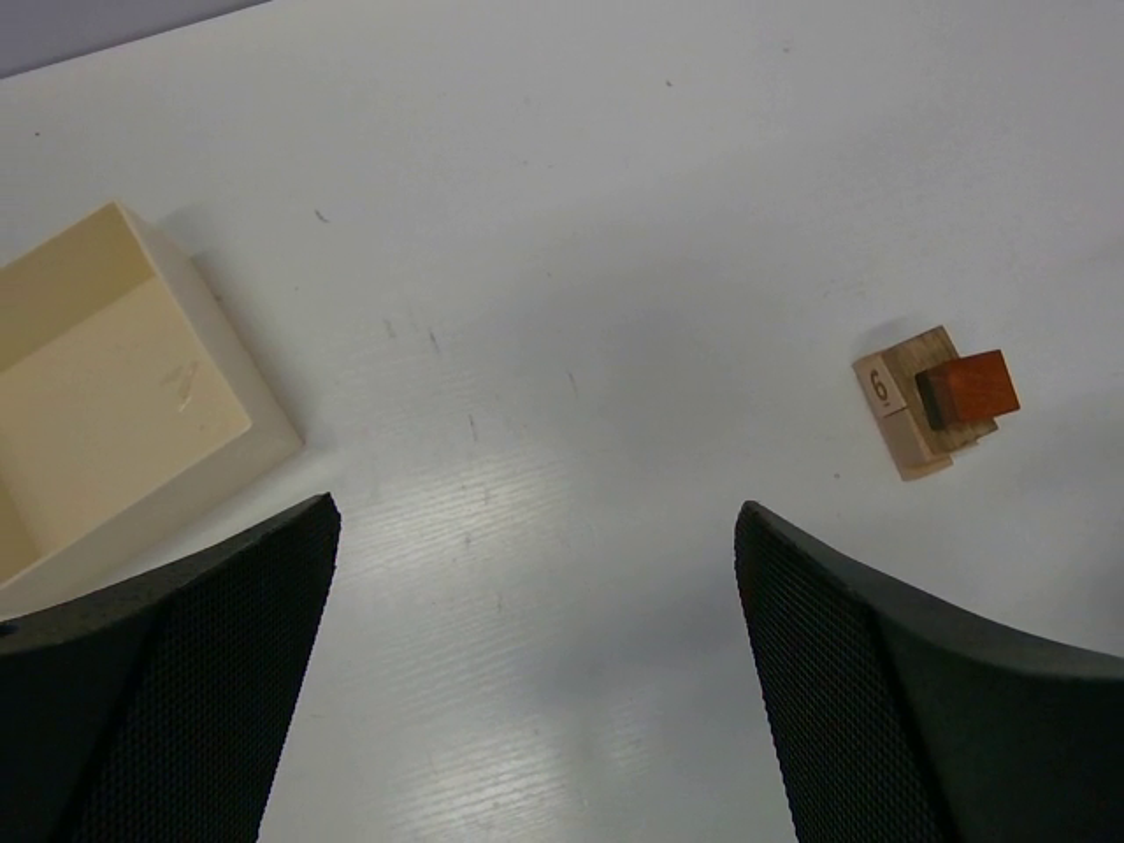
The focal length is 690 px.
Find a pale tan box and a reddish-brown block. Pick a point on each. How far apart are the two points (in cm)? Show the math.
Pale tan box: pixel (137, 411), depth ≈ 40.6 cm
Reddish-brown block: pixel (966, 390), depth ≈ 31.4 cm
Offset across the image ≈ 43.9 cm
Depth offset = 40.6 − 31.4 = 9.2 cm
Total distance = √(offset across the image² + depth offset²) = √(43.9² + 9.2²) = 44.9 cm
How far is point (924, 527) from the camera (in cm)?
38.9
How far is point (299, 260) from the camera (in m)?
0.42
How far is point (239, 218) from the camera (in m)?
0.43
